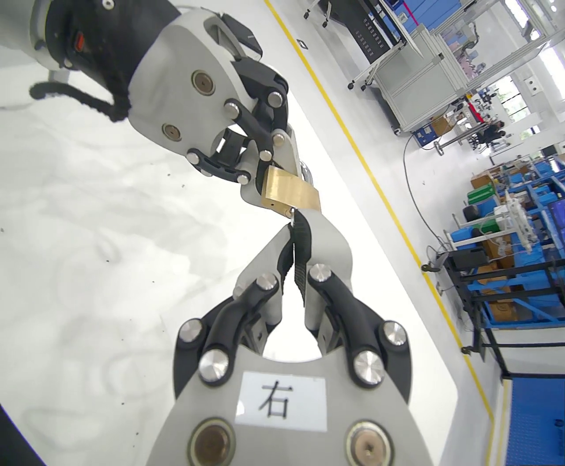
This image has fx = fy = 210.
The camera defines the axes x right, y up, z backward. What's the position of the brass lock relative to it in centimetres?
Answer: (0.2, 1.9, -14.4)
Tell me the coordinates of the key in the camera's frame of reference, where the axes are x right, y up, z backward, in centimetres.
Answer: (0.0, 0.8, -14.8)
